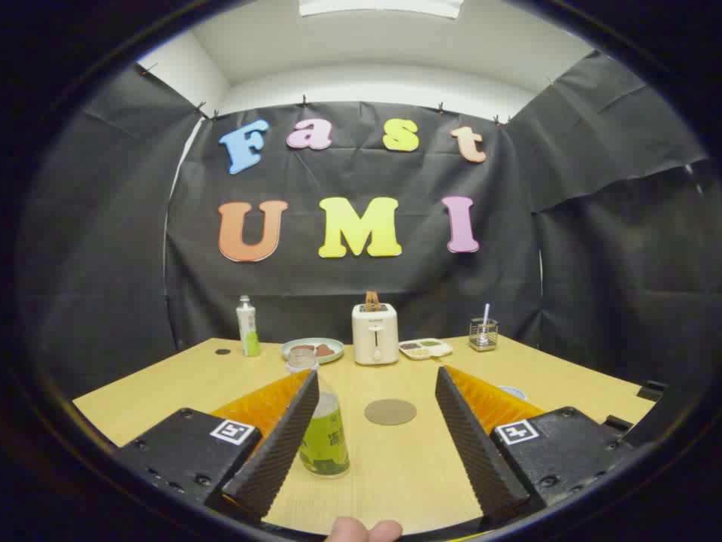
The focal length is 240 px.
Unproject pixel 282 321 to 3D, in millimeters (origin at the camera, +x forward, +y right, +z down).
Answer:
(918, -318, 230)

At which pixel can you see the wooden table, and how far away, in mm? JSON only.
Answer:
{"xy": [570, 380], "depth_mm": 339}

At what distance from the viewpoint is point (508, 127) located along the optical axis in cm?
104.4

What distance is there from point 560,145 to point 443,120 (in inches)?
27.09

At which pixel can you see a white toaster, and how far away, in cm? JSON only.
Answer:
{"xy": [374, 333], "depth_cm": 63.0}

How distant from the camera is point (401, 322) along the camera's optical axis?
3.167ft

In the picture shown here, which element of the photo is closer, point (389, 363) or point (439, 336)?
point (389, 363)

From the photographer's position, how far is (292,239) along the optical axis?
971 millimetres

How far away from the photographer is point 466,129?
3.462 feet

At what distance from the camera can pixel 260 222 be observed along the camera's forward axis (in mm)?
966

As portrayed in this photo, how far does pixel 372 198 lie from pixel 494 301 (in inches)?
30.60

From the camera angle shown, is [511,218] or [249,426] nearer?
[249,426]

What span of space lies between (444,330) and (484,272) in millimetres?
360

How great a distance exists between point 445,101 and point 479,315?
4.794 feet

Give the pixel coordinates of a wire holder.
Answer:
(483, 334)

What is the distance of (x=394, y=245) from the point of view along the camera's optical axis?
3.287 ft

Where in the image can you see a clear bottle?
[324, 440]

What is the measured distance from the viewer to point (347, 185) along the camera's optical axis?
3.350ft

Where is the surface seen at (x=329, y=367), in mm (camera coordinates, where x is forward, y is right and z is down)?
(616, -91, 304)

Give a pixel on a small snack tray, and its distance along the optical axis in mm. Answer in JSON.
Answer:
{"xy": [425, 348], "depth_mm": 708}

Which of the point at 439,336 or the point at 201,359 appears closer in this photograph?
the point at 201,359

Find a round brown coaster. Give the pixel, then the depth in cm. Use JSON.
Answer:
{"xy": [389, 412], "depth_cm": 37.1}

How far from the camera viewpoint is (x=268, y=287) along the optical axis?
3.051 ft
